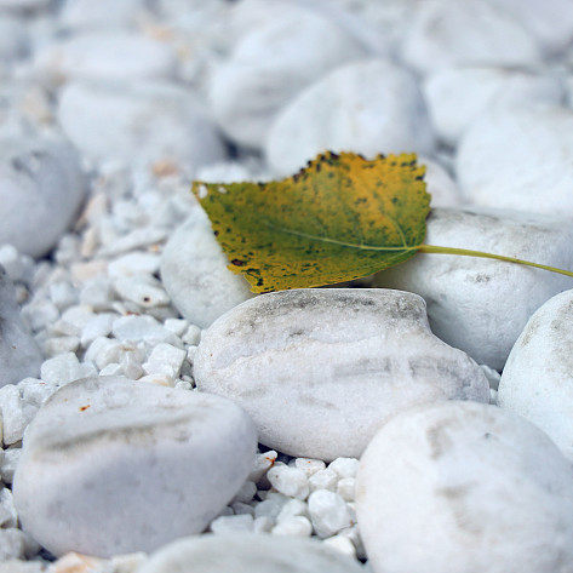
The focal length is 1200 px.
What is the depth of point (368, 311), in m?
0.246
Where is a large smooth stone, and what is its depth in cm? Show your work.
Pixel: (330, 366)
Edges: (194, 364), (482, 371)
Size in the image = √((482 − 194)² + (371 − 364)²) = 288 px
Physical size ≈ 5.8 cm
Depth = focal length × physical size ÷ size in the image = 1200 × 5.8 ÷ 288 = 24.2 cm
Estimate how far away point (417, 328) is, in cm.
24.5
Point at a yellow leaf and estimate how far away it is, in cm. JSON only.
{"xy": [331, 222], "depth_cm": 26.5}
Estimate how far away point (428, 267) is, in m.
0.266
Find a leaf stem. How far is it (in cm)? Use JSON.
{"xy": [538, 267], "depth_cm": 25.8}
